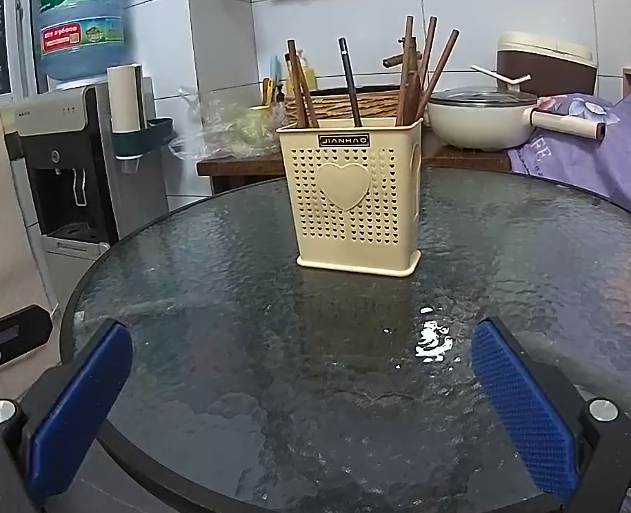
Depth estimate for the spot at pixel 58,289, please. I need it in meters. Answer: About 1.16 m from the camera.
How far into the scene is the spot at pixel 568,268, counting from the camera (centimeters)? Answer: Somewhere near 41 cm.
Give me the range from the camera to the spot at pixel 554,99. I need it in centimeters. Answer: 90 cm, roughly.
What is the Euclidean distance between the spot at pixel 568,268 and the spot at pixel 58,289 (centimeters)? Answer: Best guess: 132 cm.
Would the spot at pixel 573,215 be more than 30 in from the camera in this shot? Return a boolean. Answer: false
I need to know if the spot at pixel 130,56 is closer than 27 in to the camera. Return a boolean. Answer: false
